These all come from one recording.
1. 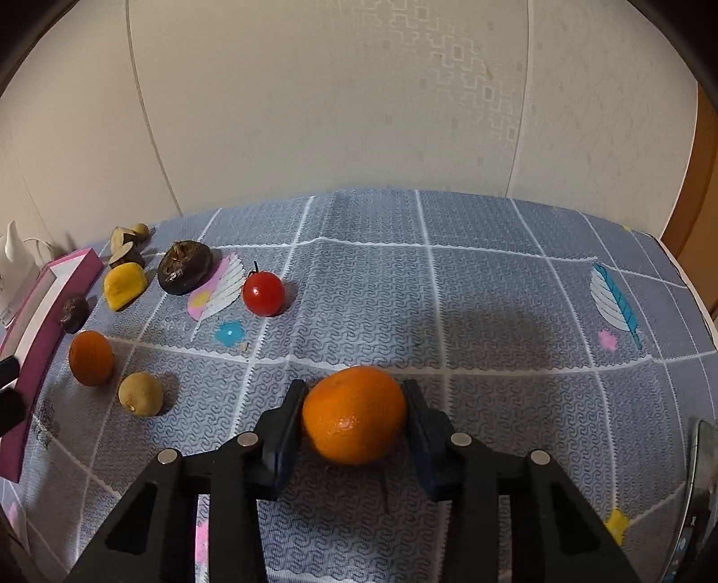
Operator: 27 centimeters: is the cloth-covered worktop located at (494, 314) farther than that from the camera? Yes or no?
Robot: No
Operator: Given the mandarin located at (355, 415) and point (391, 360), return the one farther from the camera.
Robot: point (391, 360)
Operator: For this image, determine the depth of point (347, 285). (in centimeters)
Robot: 17.9
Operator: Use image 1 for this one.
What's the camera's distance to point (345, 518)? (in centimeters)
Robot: 9.3
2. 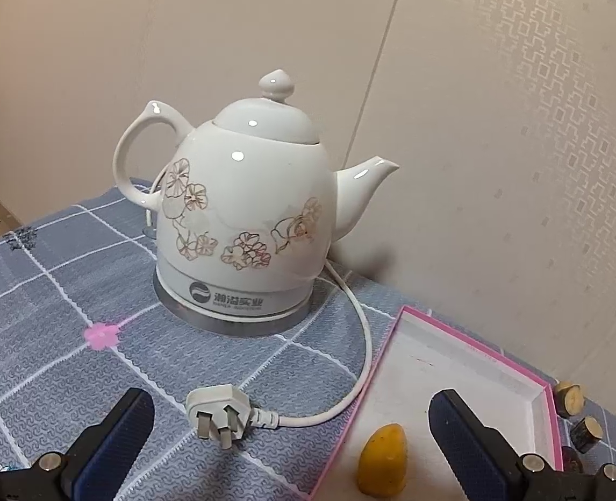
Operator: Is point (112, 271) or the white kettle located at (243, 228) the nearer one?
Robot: white kettle located at (243, 228)
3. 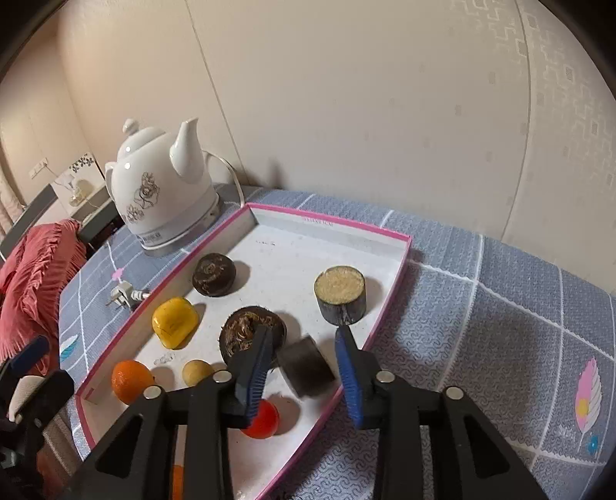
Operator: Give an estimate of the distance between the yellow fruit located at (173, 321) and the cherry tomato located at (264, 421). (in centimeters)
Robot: 11.9
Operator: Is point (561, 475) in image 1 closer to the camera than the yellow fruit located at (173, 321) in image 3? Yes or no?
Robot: Yes
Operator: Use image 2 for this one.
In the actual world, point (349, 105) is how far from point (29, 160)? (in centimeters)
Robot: 93.2
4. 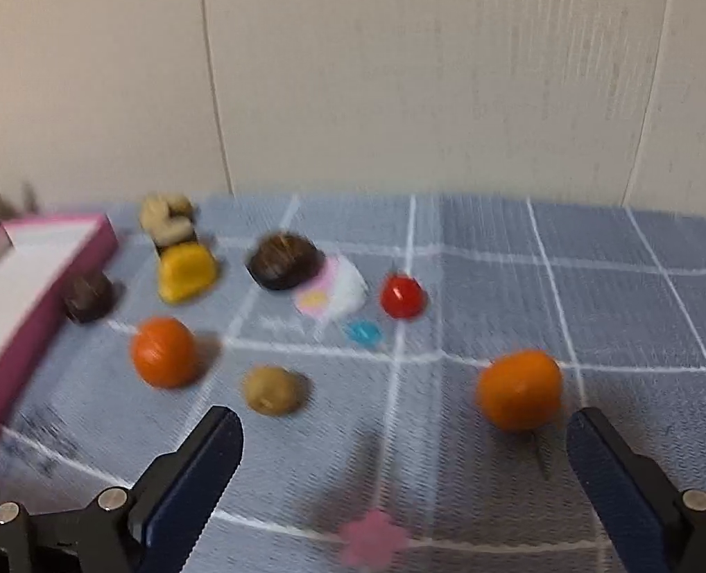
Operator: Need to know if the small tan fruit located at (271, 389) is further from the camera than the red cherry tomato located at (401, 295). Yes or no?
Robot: No
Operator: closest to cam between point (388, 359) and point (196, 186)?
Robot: point (388, 359)
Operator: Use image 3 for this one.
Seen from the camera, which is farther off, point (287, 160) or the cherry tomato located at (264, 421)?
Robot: point (287, 160)
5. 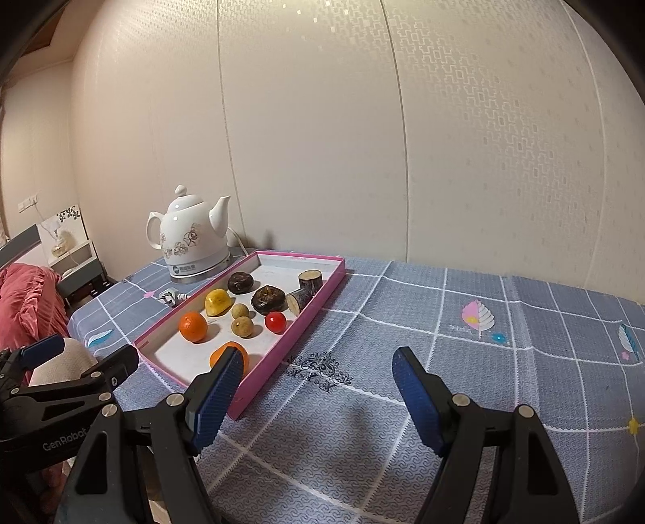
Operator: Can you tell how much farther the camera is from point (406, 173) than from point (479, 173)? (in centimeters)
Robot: 6.2
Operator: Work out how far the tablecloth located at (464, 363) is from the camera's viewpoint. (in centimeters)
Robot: 22.1
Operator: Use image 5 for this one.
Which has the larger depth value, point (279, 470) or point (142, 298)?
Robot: point (142, 298)
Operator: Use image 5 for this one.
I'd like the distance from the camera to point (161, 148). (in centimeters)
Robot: 60.9
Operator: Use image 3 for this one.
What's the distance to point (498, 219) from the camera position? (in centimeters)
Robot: 17.7
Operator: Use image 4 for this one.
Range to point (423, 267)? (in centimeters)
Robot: 29.9
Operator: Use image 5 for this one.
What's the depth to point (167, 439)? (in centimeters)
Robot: 5.2
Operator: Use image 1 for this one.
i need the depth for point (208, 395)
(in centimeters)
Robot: 13.3
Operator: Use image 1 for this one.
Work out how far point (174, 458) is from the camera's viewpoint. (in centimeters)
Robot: 6.1
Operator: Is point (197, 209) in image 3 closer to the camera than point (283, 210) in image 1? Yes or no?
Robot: No
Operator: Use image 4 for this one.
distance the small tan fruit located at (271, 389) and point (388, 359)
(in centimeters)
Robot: 7.0
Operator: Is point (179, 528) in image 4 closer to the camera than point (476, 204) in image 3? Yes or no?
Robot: Yes
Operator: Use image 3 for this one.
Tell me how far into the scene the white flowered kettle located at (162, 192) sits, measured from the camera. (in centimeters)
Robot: 24.7
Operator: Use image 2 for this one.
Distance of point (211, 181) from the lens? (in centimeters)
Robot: 21.0
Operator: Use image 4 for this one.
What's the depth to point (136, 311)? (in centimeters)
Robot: 28.3
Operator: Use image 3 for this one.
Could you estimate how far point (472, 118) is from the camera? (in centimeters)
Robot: 13.3
